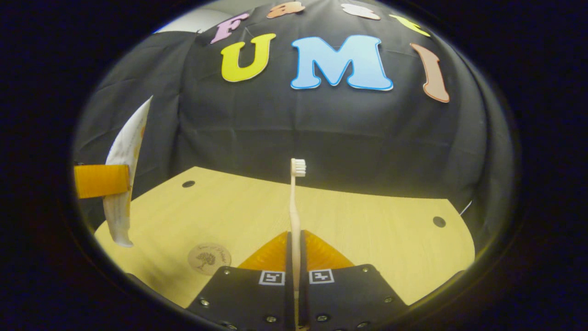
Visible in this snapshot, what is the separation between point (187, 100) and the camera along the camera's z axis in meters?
0.66

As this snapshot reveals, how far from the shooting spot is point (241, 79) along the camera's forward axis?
0.53 meters

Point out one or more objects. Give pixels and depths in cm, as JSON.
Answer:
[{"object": "toothbrush", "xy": [295, 222], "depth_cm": 14.5}, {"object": "coaster", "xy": [209, 259], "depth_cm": 18.7}]

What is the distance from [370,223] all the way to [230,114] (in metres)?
0.72

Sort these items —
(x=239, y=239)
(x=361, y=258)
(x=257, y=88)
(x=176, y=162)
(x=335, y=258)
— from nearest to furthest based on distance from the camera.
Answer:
(x=335, y=258)
(x=361, y=258)
(x=239, y=239)
(x=257, y=88)
(x=176, y=162)

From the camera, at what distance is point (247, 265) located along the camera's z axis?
77mm

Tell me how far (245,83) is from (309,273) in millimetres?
724

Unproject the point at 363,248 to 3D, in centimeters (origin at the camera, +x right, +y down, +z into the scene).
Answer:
(13.3, 17.3, 22.5)

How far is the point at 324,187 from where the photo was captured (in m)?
0.57

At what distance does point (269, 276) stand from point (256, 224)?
0.836 feet

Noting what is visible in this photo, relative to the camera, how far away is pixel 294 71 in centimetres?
44.9

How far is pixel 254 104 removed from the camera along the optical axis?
55.3 centimetres

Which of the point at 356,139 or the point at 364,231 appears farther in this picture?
the point at 356,139

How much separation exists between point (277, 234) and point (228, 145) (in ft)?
1.87

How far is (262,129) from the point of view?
57.8cm

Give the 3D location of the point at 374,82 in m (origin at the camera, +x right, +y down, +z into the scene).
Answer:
(0.264, -0.328, 0.350)

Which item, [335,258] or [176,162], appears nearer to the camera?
[335,258]

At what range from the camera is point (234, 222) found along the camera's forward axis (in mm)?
297
